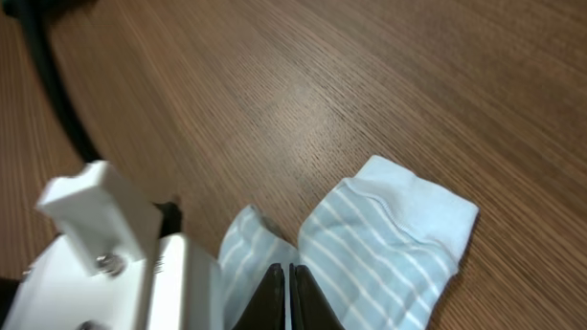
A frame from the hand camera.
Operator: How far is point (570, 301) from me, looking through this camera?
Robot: approx. 0.144 metres
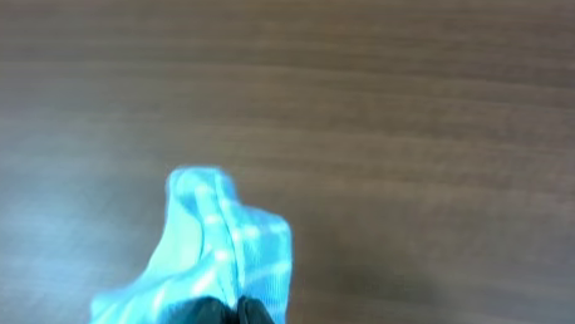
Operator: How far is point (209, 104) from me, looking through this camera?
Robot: approx. 0.256 metres
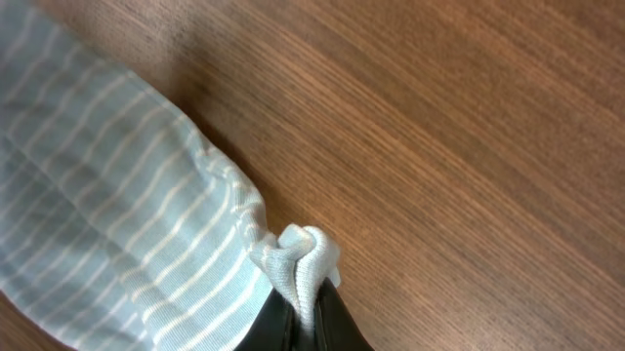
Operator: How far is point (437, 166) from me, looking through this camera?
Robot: approx. 0.162 metres
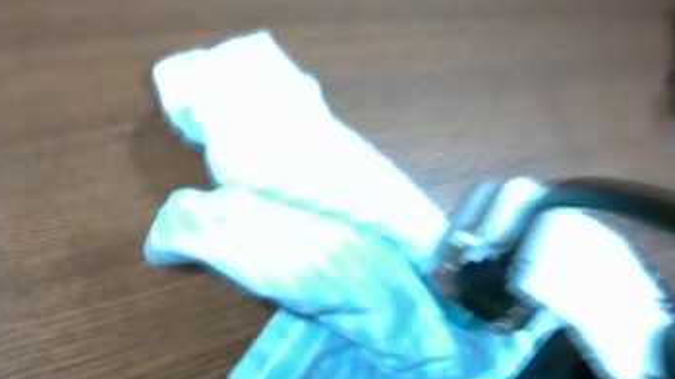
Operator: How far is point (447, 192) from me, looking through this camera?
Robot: approx. 0.338 metres
